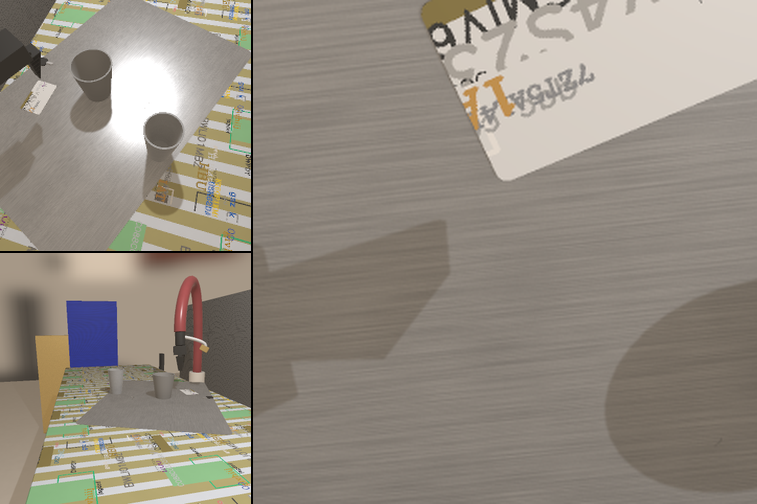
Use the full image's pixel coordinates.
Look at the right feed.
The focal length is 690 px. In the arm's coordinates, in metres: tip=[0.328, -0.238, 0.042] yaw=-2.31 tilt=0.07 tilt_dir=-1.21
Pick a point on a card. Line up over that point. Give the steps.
Card: pixel (624, 20)
Spot straight below the gripper: (475, 167)
Gap right in the image ≈ 0.037 m
Gap up in the image ≈ 0.039 m
Image right, in the arm's axes = (cos(yaw), sin(yaw)) = (cos(-2.31), sin(-2.31)) = (-0.674, -0.739)
Image up, in the arm's axes = (-sin(yaw), cos(yaw)) = (0.739, -0.674)
Move = gap right × image right + gap up × image up = 0.037 × (-0.674, -0.739) + 0.039 × (0.739, -0.674) = (0.004, -0.054) m
Target = tip + move = (0.328, -0.238) + (0.004, -0.054) = (0.332, -0.292) m
Distance to move = √(0.004² + (-0.054)²) = 0.054 m
Lined up before the move (within 0.02 m)? 0.054 ≥ 0.02, so no
